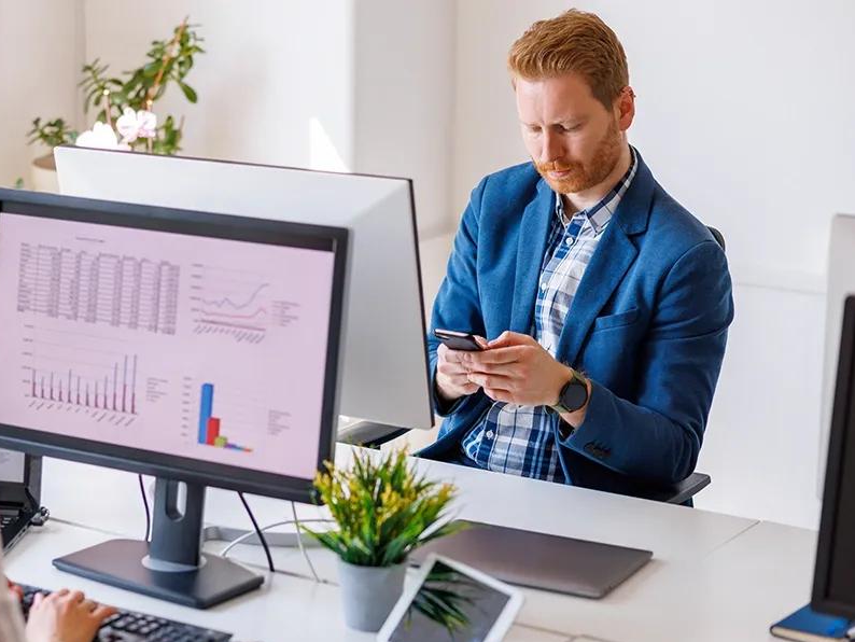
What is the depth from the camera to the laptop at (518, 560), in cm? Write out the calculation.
Edges: (428, 543), (631, 576)
Actual size parallel to the image plane ≈ 27.1 cm
Size in the image = √((631 - 428)² + (576 - 543)²) = 206 px
Focal length ≈ 1520 px
Depth = focal length · actual size / size in the image = 1520 · 27.1 / 206 = 200.0 cm
